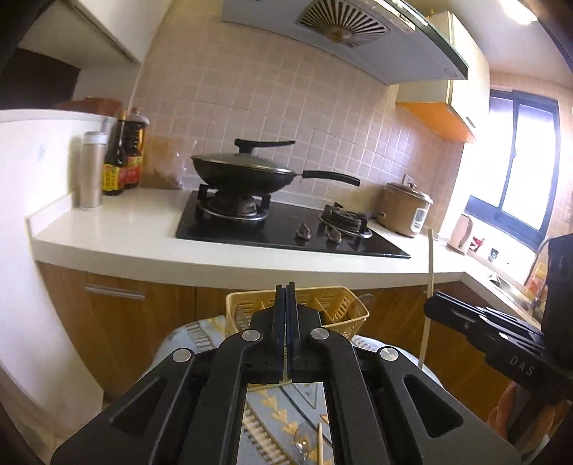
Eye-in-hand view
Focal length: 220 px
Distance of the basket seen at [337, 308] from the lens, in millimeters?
Roughly 340 millimeters.

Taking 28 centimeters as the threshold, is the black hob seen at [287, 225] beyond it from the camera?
yep

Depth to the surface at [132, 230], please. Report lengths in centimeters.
The depth is 38.1 centimeters.

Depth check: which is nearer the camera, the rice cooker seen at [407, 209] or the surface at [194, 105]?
The surface at [194, 105] is closer.

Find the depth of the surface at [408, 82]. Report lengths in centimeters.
It's about 76.9 centimeters away.

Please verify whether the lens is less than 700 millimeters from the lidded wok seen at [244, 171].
yep

